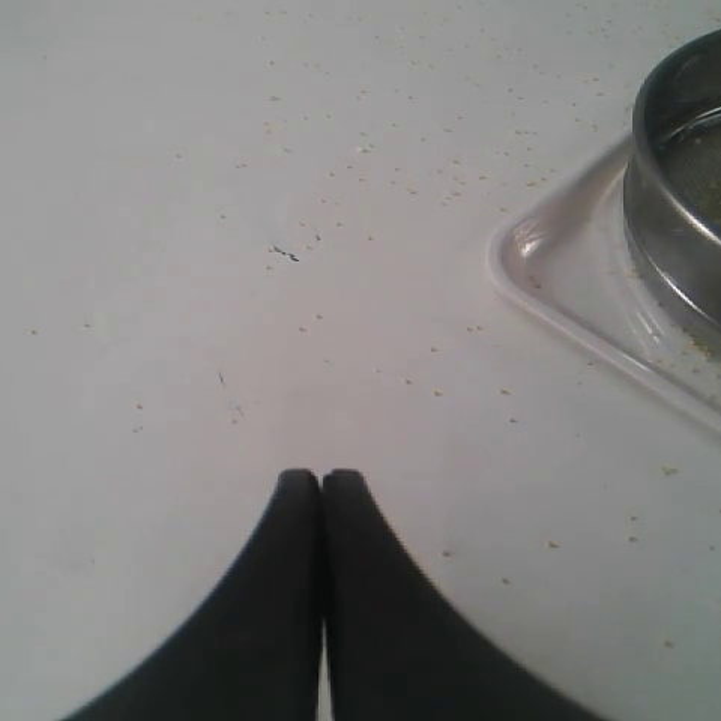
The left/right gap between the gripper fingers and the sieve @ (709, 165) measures 6.9 in right.
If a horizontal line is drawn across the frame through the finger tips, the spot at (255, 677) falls below it.
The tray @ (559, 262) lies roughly 8.7 in from the fingertips.
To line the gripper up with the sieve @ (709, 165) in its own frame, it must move 0.9 in up.
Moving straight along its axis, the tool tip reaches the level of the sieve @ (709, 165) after 9.2 in.
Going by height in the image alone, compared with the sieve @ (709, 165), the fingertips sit lower.
